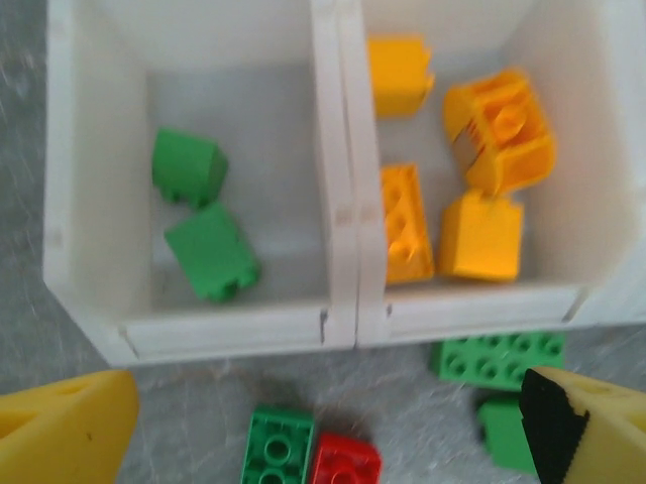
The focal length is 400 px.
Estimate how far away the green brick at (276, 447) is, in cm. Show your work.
Actual span ≈ 3.1 cm
Edge pixels: (248, 443), (309, 453)
Apparent span = √((309 − 248)² + (453 − 443)²) = 62 px
Depth = focal length × actual span ÷ apparent span = 400 × 3.1 ÷ 62 = 20.0 cm
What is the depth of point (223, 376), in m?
0.22
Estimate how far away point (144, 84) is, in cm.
22.9
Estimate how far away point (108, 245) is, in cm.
18.5
